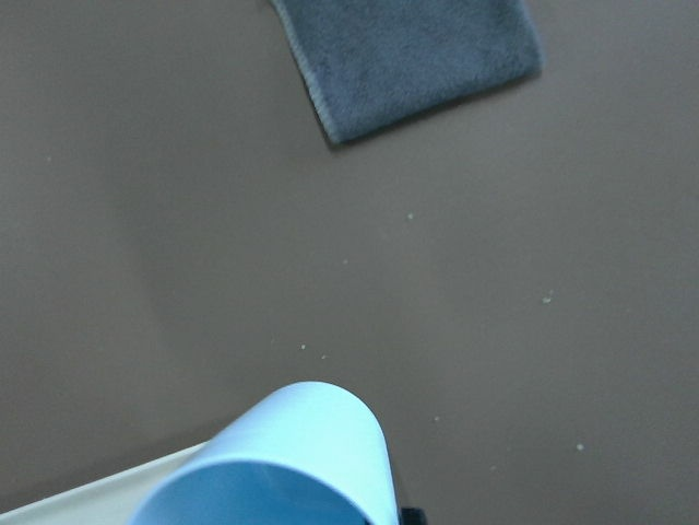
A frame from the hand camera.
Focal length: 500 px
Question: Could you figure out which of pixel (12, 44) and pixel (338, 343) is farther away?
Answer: Pixel (12, 44)

